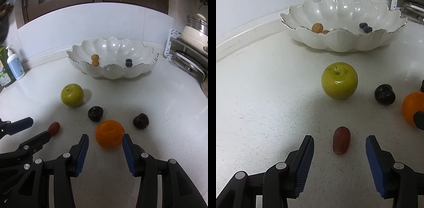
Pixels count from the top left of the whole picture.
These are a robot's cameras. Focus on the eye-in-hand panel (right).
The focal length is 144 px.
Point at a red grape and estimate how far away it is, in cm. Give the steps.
Location: (341, 143)
Edge pixels: (340, 155), (342, 126)
Apparent span = √((342 - 340)² + (155 - 126)²) = 29 px
Actual span ≈ 3.2 cm
Depth = focal length × actual span / apparent span = 144 × 3.2 / 29 = 15.9 cm
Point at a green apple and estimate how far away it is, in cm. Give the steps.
Location: (339, 81)
Edge pixels: (339, 62), (339, 100)
Apparent span = 100 - 62 = 38 px
Actual span ≈ 4.9 cm
Depth = focal length × actual span / apparent span = 144 × 4.9 / 38 = 18.6 cm
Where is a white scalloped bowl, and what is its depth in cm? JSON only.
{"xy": [341, 43], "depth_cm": 21.7}
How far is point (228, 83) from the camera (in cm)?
23.2
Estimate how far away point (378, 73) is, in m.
0.239
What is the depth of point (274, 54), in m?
0.282
